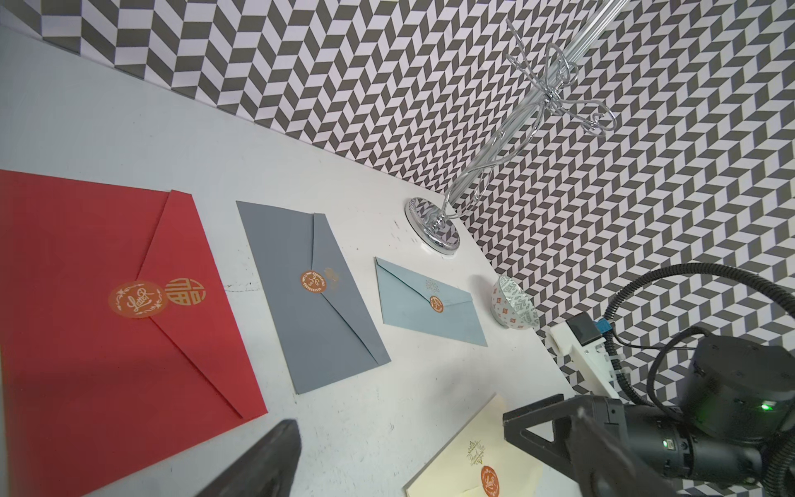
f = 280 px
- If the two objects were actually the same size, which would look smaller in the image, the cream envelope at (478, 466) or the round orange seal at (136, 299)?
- the cream envelope
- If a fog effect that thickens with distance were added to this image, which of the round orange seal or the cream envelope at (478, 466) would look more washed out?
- the cream envelope
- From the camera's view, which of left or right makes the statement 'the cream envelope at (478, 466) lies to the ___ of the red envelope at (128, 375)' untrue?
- left
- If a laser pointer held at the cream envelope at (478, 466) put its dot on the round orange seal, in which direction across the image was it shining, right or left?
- left
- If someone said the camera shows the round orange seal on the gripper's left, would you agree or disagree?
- agree
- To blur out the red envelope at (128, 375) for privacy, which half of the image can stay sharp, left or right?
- right
